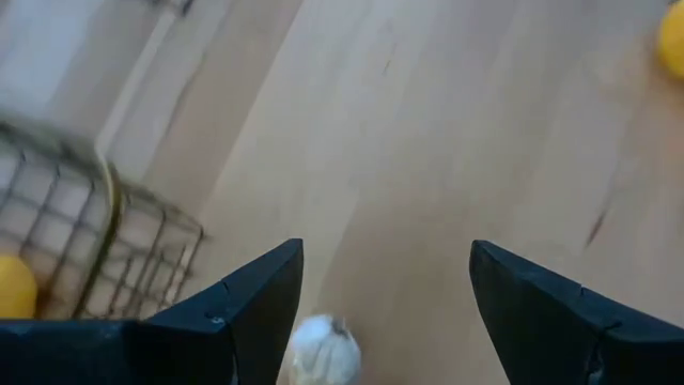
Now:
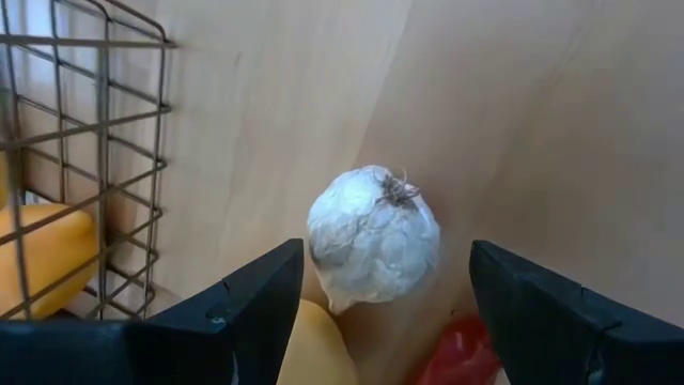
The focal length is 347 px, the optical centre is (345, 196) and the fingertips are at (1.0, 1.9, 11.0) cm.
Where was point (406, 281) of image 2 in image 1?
[344, 379]
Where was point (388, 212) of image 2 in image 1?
[334, 338]
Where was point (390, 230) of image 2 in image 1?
[336, 349]
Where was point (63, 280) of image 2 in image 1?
out of view
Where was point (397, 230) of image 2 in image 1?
[339, 349]
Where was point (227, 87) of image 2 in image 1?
[236, 264]
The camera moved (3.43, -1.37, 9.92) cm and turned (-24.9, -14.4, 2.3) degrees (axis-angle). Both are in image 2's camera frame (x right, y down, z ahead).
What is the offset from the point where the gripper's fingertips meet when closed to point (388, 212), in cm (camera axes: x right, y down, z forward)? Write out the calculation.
In image 1: (334, 338)
Lens distortion: small
Without the rotation = (334, 338) rotated by (24.9, 14.4, -2.3) degrees = (424, 179)
Parallax in x = 424 - 388 = 36 px
Pixels from centre = 424 - 345 = 79 px
Depth = (focal length * move right - pixels from centre * move ahead) / parallax = (347 * 3.43 - 79 * 9.92) / 36 = (1190.21 - 783.68) / 36 = 406.53 / 36 = 11.3 cm
Right of the camera = (x - centre x) * depth / focal length = (388 - 345) * 11.3 / 347 = 1.4 cm
Down from the camera = (y - centre y) * depth / focal length = (212 - 196) * 11.3 / 347 = 0.5 cm
From the fingertips = (right, down, depth) - fingertips = (1.4, 0.5, 11.3) - (1.0, 1.9, 11.0) = (0.4, -1.4, 0.3) cm
Between the fingers? maybe
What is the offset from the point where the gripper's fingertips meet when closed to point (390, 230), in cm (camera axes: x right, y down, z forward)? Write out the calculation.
In image 1: (336, 349)
Lens distortion: small
Without the rotation = (336, 349) rotated by (24.9, 14.4, -2.3) degrees = (426, 189)
Parallax in y = 189 - 230 = -41 px
Pixels from centre = 189 - 196 = -7 px
Depth = (focal length * move down - pixels from centre * move ahead) / parallax = (347 * (-1.37) - (-7) * 9.92) / (-41) = (-475.39 - (-69.44)) / (-41) = -405.95 / (-41) = 9.9 cm
Right of the camera = (x - centre x) * depth / focal length = (390 - 345) * 9.9 / 347 = 1.3 cm
Down from the camera = (y - centre y) * depth / focal length = (230 - 196) * 9.9 / 347 = 1.0 cm
From the fingertips = (right, down, depth) - fingertips = (1.3, 1.0, 9.9) - (1.0, 1.9, 11.0) = (0.3, -0.9, -1.1) cm
Between the fingers? maybe
